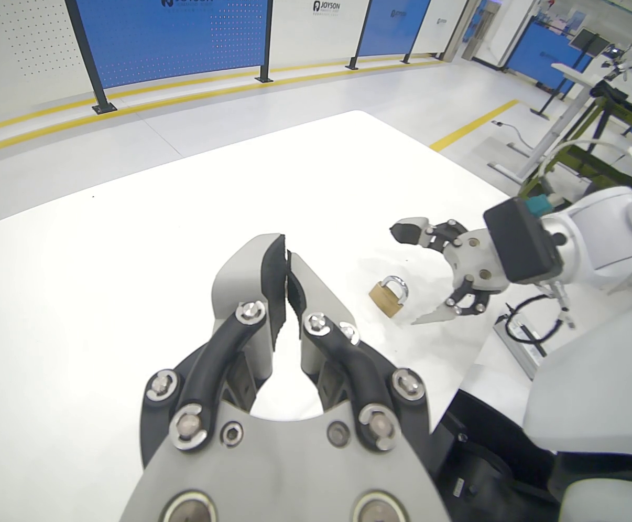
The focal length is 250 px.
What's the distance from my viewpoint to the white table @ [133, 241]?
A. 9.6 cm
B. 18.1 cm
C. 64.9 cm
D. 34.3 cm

D

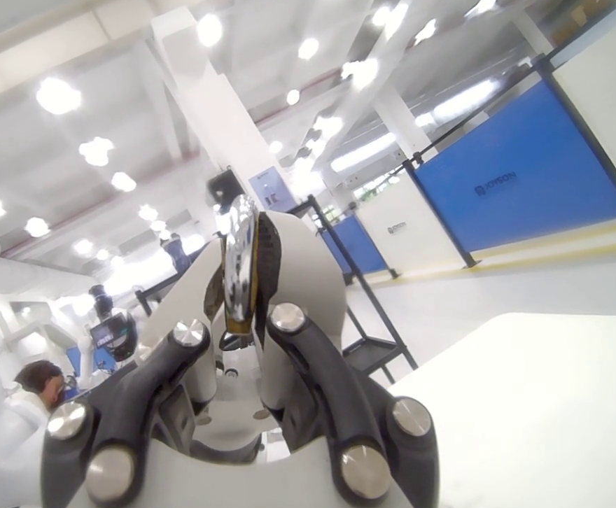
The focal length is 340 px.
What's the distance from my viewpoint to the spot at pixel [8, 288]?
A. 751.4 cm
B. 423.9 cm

B

